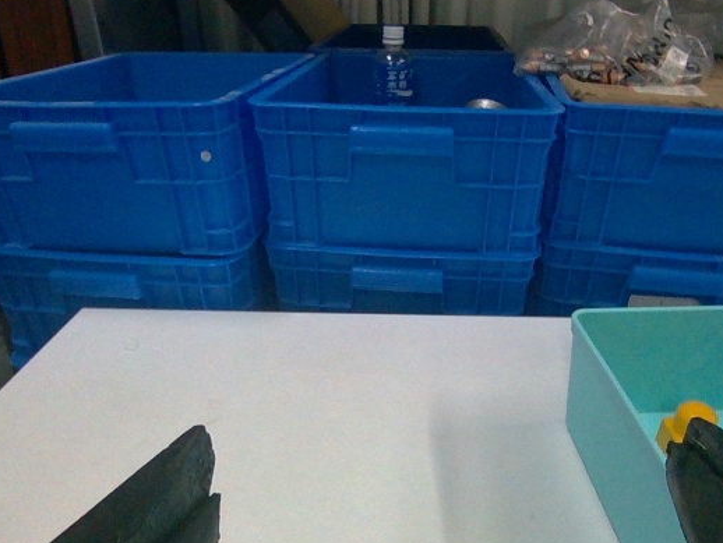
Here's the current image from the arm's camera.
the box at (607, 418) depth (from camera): 35.0 centimetres
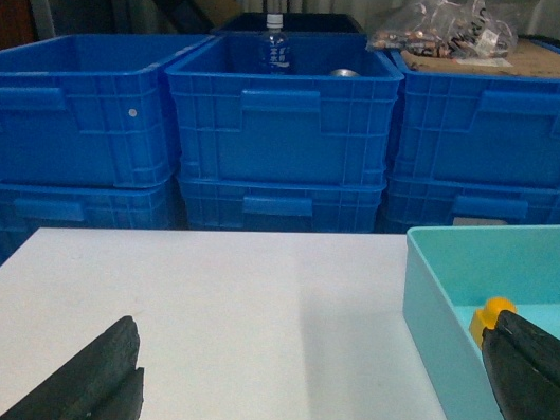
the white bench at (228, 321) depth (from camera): 45.7 centimetres
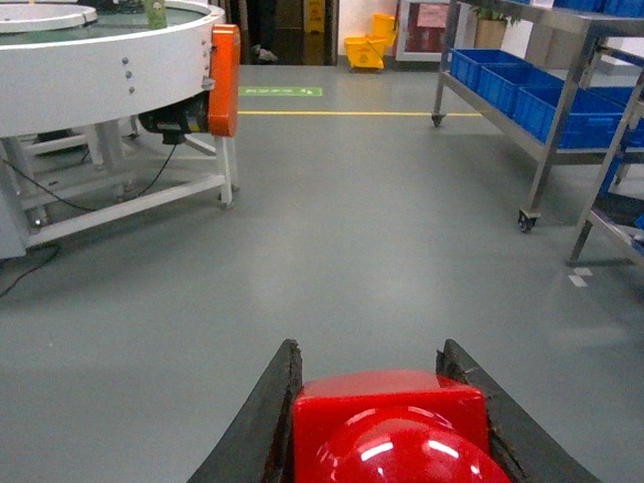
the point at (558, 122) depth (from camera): 177.7 centimetres
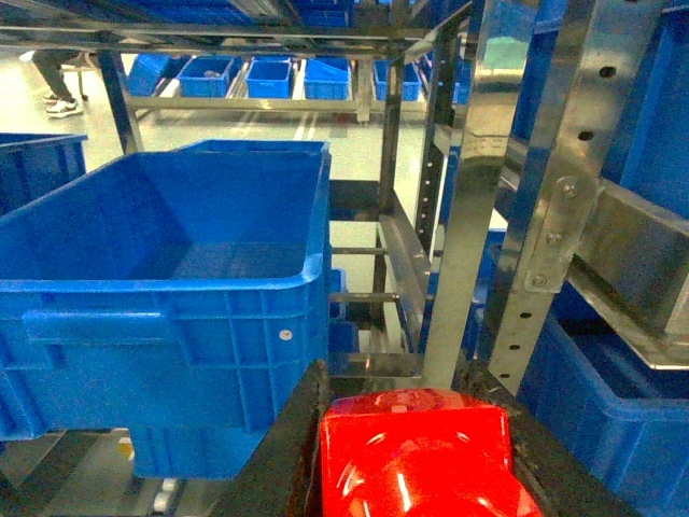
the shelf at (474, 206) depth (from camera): 35.6 centimetres
